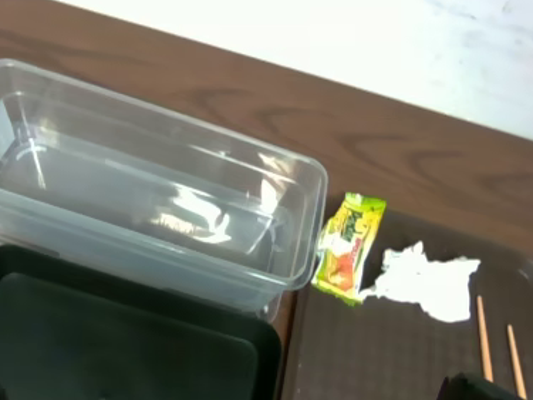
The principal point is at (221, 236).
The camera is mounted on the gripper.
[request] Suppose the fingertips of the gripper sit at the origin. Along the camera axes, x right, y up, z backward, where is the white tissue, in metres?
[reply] [0.210, -0.015, -0.384]
